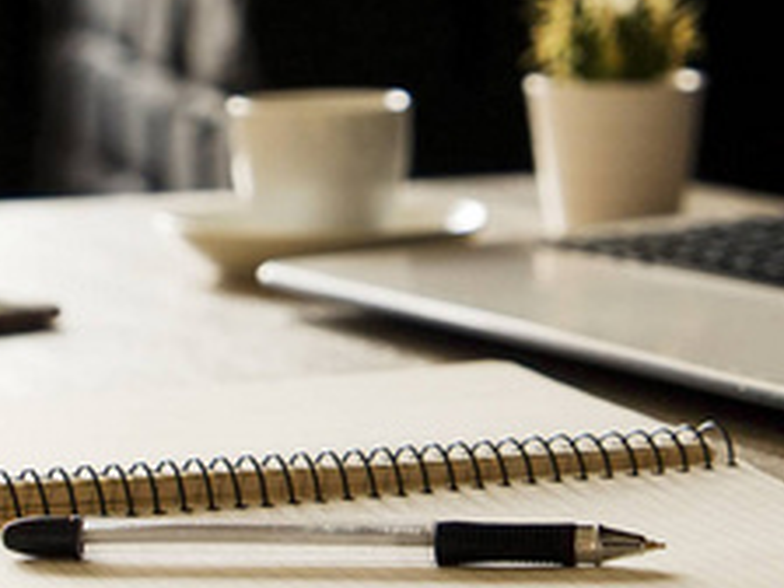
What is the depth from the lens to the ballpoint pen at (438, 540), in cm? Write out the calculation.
Edges: (2, 536), (664, 544)
Real size parallel to the image plane ≈ 16.7 cm
Size in pixels = sqrt((664 - 2)^2 + (544 - 536)^2) = 662 px
Focal length ≈ 3920 px
Depth = focal length * real size / size in pixels = 3920 * 16.7 / 662 = 98.9 cm
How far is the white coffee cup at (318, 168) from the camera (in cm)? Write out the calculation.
Edges: (228, 151), (411, 151)
Real size parallel to the image plane ≈ 6.9 cm
Size in pixels = 411 - 228 = 183 px
Depth = focal length * real size / size in pixels = 3920 * 6.9 / 183 = 147.8 cm
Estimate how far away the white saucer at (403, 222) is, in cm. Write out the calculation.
Edges: (175, 236), (487, 220)
Real size parallel to the image plane ≈ 11.7 cm
Size in pixels = sqrt((487 - 175)^2 + (236 - 220)^2) = 312 px
Depth = focal length * real size / size in pixels = 3920 * 11.7 / 312 = 147.0 cm
